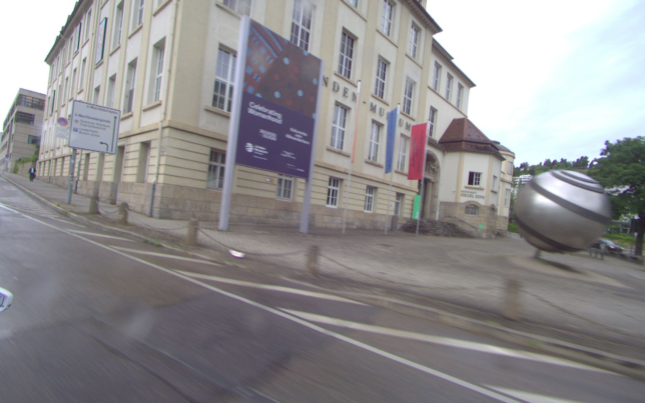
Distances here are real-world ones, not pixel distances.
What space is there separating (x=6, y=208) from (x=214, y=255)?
10612mm

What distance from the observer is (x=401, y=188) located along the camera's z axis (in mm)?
28051

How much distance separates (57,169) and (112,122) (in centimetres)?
2770

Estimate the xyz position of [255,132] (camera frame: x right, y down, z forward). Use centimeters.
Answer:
(-275, -301, 1330)

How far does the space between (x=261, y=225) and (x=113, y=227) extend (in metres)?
7.20

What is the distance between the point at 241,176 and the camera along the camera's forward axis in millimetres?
16821

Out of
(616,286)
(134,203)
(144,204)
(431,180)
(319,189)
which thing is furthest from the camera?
(431,180)

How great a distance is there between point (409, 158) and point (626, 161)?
17.0 m

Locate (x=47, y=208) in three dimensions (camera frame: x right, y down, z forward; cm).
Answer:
(-1197, -7, 1436)

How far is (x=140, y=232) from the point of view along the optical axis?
9565 millimetres

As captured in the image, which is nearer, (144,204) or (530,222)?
(530,222)

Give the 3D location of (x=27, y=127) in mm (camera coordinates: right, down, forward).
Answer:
(-65110, -17543, 72806)

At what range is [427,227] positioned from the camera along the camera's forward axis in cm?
2702

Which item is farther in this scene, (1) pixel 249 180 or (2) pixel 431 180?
(2) pixel 431 180

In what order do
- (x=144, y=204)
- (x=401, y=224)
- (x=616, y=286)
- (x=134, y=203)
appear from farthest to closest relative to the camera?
(x=401, y=224) > (x=134, y=203) > (x=144, y=204) > (x=616, y=286)

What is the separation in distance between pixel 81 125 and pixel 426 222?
24.3 meters

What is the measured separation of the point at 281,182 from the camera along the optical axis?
19.4m

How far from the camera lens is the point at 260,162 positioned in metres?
13.6

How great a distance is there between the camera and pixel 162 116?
47.4 feet

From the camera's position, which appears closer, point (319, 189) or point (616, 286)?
point (616, 286)

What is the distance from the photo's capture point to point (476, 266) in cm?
1124

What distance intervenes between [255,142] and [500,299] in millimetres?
10174

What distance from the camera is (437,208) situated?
34.4 m
